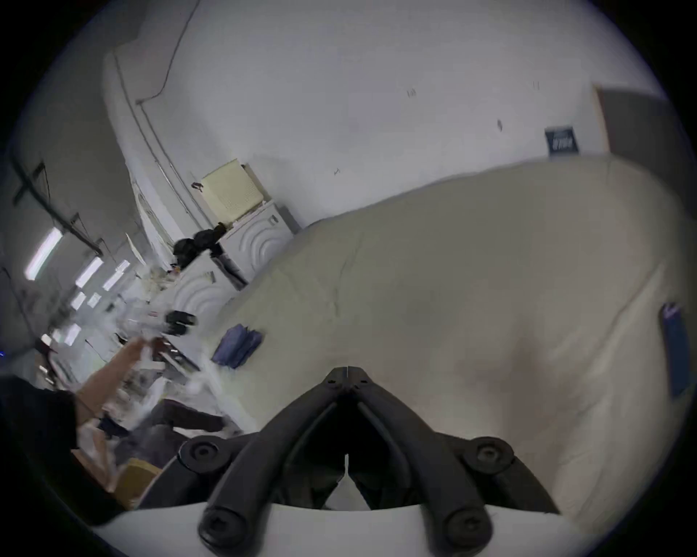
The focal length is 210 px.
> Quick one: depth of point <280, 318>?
62.8 centimetres
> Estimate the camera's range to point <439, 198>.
73.7 centimetres
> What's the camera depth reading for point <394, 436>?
5.4 centimetres
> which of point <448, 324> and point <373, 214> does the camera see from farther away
Point <373, 214>
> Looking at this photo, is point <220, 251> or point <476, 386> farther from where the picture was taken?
Point <220, 251>
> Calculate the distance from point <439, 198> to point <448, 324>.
61.2 centimetres
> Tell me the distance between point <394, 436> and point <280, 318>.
62.4 centimetres
